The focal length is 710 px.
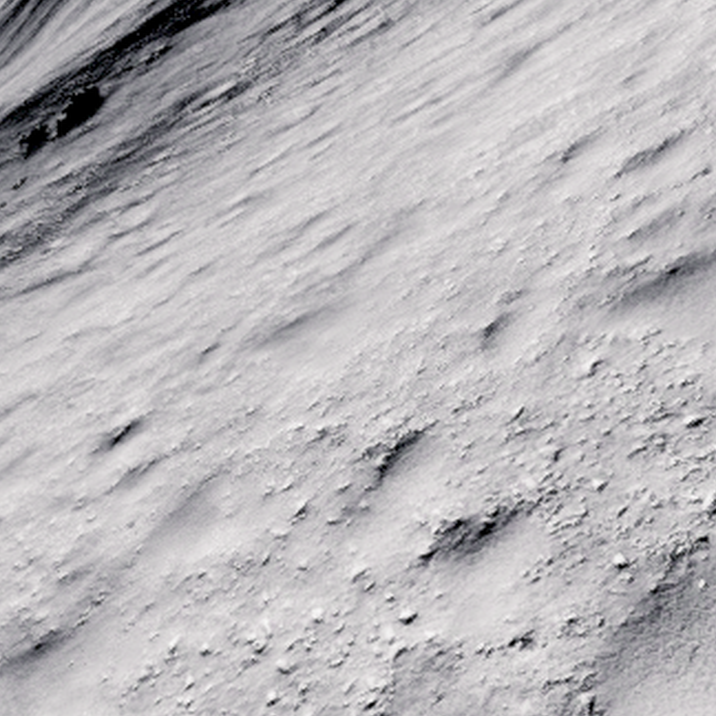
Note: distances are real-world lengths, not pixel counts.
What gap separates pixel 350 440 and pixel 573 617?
8.03 feet

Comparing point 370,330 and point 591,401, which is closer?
point 591,401

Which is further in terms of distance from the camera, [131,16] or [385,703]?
[131,16]

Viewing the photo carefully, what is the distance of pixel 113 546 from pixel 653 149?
20.4 feet

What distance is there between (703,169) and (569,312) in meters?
1.79

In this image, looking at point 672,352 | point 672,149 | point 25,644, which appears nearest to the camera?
point 672,352

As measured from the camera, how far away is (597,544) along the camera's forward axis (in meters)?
4.05

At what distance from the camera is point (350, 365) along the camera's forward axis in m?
6.84

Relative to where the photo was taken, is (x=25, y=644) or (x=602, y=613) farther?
(x=25, y=644)

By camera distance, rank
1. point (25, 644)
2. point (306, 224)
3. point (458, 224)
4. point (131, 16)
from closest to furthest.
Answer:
1. point (25, 644)
2. point (458, 224)
3. point (306, 224)
4. point (131, 16)

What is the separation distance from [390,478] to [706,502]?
6.68 feet

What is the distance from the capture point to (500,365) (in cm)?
561

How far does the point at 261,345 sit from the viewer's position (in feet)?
26.8

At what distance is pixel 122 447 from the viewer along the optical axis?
794 cm

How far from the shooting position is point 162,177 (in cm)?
1866

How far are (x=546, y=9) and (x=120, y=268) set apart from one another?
9.35 metres

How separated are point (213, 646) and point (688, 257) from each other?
4.33m

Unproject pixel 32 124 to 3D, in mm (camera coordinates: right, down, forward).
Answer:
(-15849, -11352, 31816)

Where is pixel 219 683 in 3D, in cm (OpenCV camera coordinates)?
(-91, 208, 461)

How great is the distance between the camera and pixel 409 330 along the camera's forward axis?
6.75 metres

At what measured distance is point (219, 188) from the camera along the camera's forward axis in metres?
15.2

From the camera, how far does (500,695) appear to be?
3694 millimetres

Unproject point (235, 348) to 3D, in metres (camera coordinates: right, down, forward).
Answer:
(-1.53, -0.14, 8.50)
